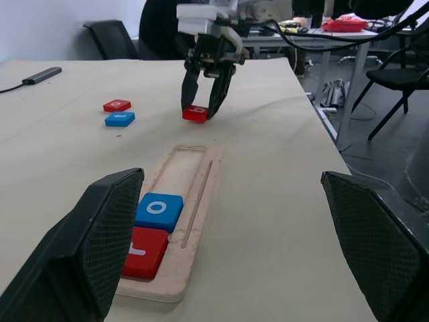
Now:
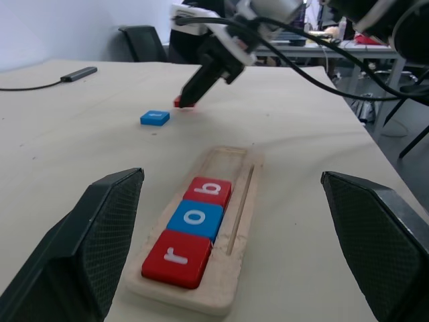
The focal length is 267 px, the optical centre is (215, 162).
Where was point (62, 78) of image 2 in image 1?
[23, 80]
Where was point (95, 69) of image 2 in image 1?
[59, 69]
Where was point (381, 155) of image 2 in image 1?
[331, 144]
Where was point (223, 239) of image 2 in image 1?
[179, 233]
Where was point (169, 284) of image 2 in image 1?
[128, 278]
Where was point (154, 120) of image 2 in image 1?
[119, 121]
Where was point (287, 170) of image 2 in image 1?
[244, 163]
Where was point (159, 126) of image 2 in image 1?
[123, 127]
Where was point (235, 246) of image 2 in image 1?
[190, 239]
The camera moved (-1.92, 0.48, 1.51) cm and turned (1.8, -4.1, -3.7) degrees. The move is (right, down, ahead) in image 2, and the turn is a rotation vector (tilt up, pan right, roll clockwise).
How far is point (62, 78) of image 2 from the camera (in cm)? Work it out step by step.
Match in image 1: (23, 80)
Lens distortion: small
Corrected for the turn = (23, 80) rotated by (-1.8, 4.1, 3.7) degrees = (57, 82)
Parallax in x = 57 - 62 = -5 px, too small to triangulate
Depth by eye ≈ 57.7 cm
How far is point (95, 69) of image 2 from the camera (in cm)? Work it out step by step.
Match in image 1: (59, 69)
Lens distortion: small
Corrected for the turn = (59, 69) rotated by (-1.8, 4.1, 3.7) degrees = (91, 73)
Parallax in x = 91 - 95 = -4 px, too small to triangulate
Depth by eye ≈ 67.3 cm
